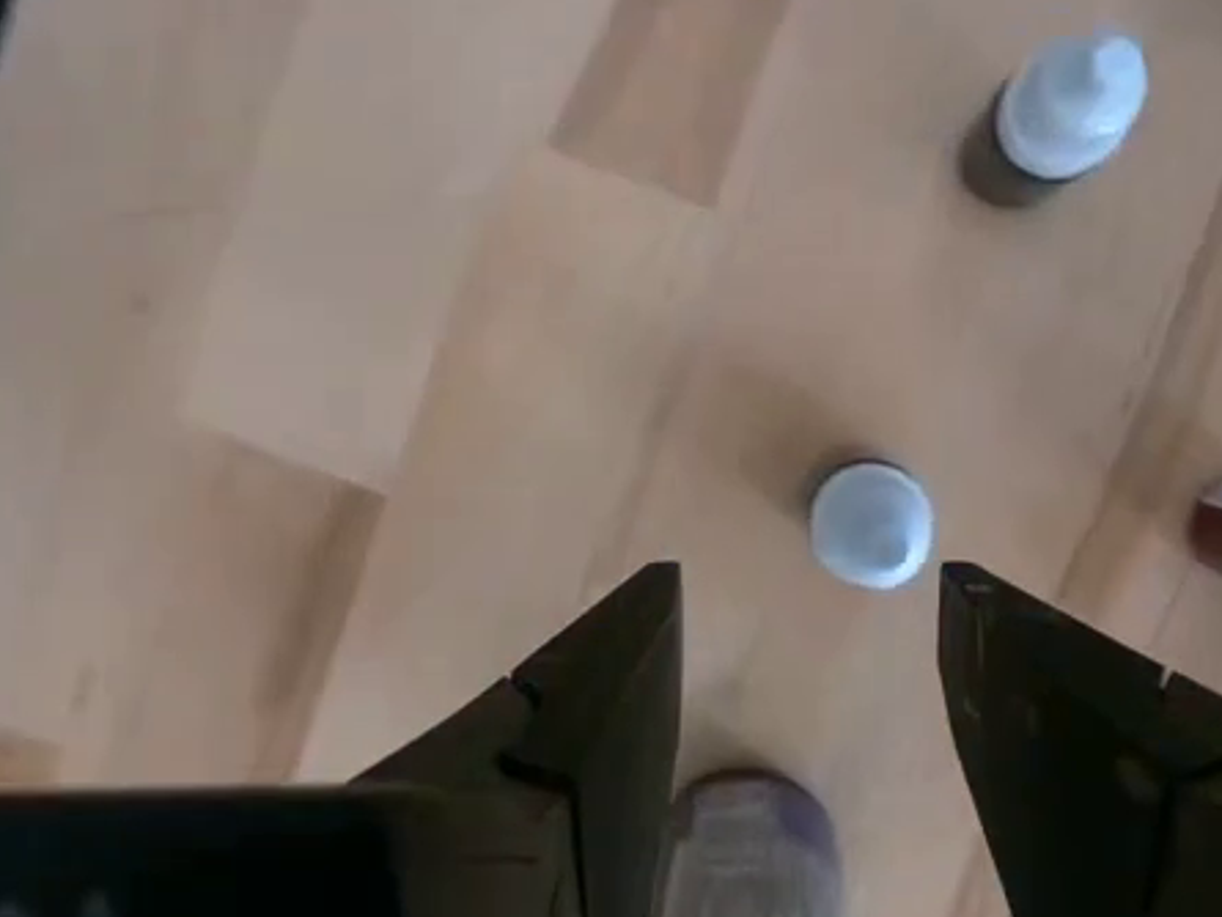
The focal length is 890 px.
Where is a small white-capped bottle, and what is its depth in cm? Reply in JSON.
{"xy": [1053, 127], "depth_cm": 12.2}
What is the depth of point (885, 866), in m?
0.164
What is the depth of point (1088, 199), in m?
0.155
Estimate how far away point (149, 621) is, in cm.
16.6
